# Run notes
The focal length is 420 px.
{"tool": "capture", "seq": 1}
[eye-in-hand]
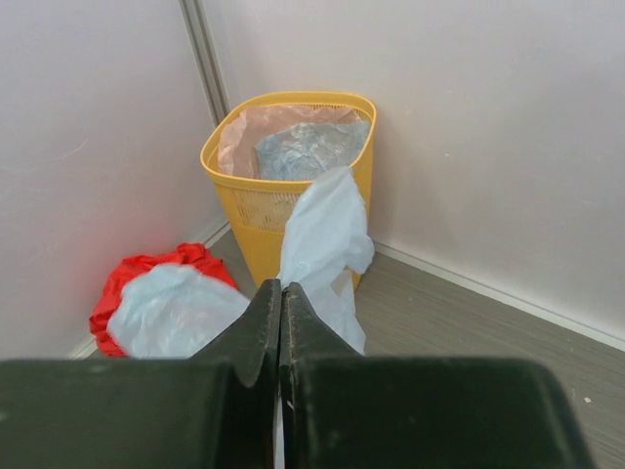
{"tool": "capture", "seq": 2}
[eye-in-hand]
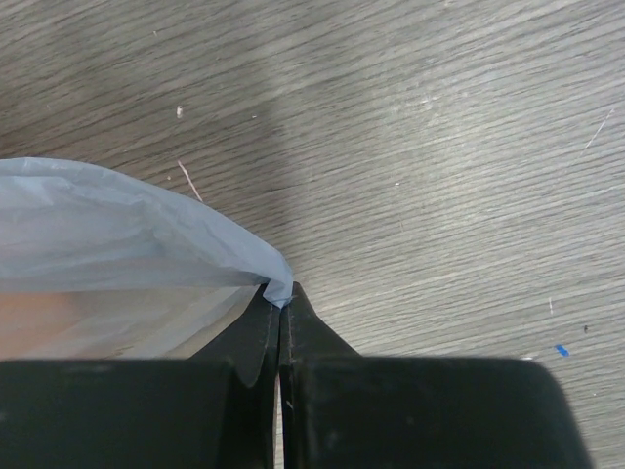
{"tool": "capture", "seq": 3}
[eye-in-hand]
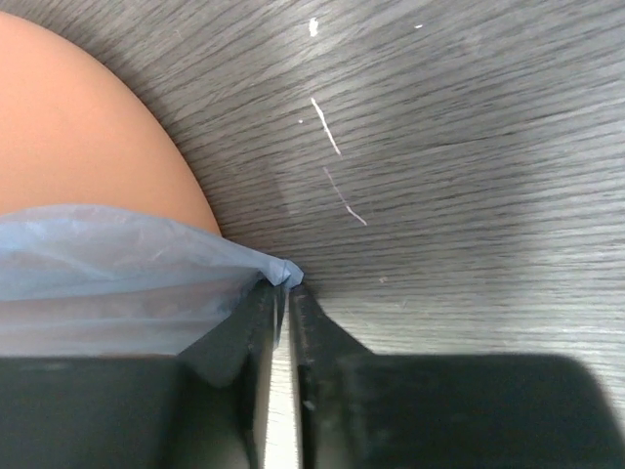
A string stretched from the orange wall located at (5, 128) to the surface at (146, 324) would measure 6.8 cm.
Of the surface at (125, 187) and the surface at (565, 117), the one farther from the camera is the surface at (125, 187).
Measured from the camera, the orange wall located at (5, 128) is 11.4 cm away.
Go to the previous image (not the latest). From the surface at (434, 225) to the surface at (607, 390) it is 11.2 cm.
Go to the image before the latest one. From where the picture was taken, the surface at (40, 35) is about 13.6 cm away.
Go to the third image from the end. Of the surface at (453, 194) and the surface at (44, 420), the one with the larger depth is the surface at (453, 194).
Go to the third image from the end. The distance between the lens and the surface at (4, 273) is 65.4 cm.
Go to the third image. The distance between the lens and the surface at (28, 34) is 12.6 cm.
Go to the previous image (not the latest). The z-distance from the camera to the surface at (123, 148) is 15.0 cm.
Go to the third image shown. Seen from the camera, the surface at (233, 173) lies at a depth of 14.1 cm.
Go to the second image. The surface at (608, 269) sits 16.8 cm from the camera.
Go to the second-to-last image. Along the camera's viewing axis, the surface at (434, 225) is 16.1 cm out.
